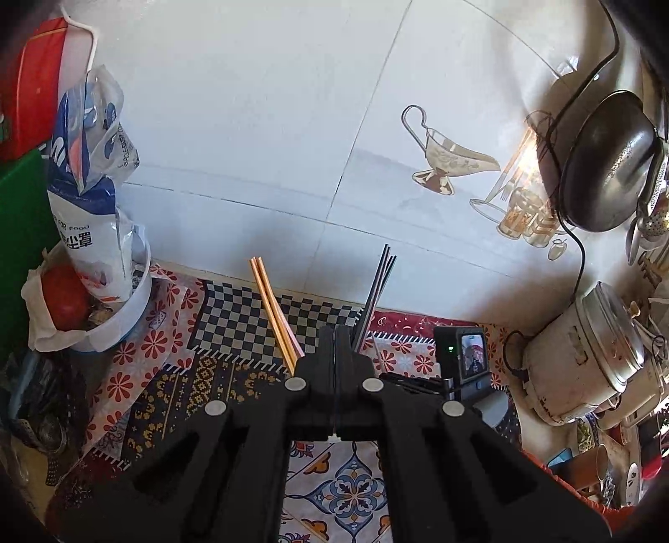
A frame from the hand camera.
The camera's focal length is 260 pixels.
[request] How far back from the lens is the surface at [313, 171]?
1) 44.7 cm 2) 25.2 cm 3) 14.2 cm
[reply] 2) 25.2 cm
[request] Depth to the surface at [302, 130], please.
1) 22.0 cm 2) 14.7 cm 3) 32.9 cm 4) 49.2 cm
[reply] 1) 22.0 cm
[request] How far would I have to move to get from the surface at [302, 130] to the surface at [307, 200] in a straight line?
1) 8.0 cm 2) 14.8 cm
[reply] 1) 8.0 cm
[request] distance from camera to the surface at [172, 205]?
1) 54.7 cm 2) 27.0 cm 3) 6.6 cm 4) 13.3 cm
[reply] 2) 27.0 cm
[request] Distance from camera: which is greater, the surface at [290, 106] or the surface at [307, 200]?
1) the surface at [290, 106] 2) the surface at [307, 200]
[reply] 2) the surface at [307, 200]
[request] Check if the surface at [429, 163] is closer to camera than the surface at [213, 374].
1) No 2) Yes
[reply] 2) Yes
